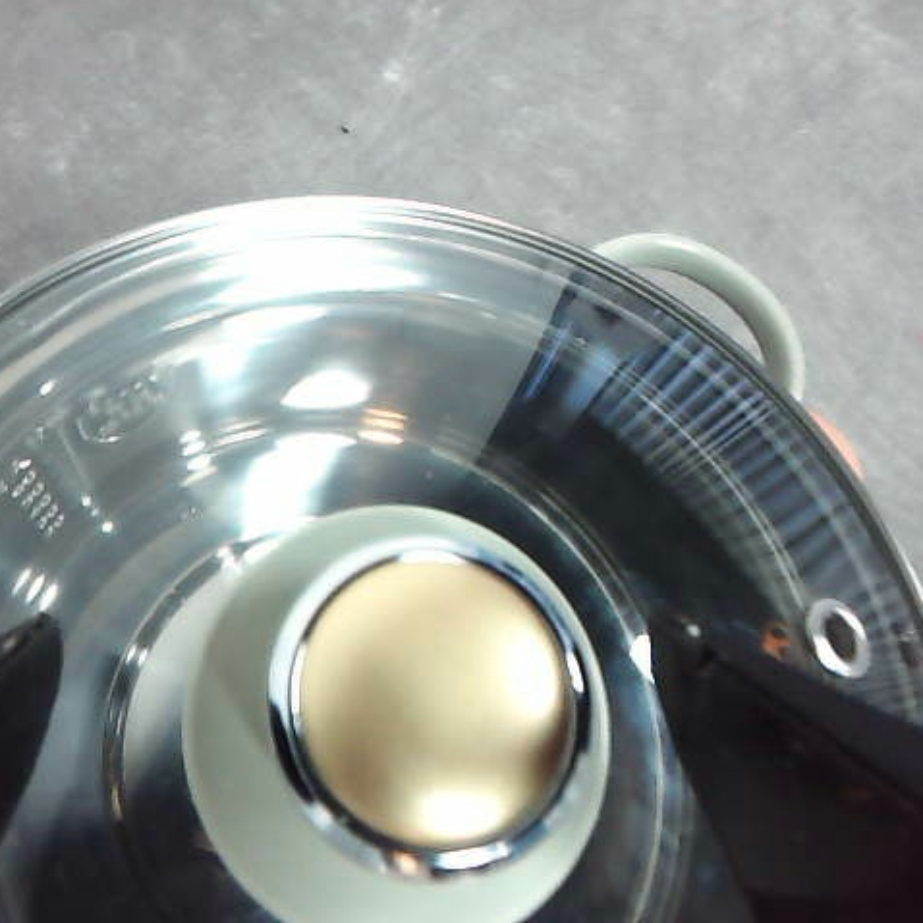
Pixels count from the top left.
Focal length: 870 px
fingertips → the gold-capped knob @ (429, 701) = 1.5 cm
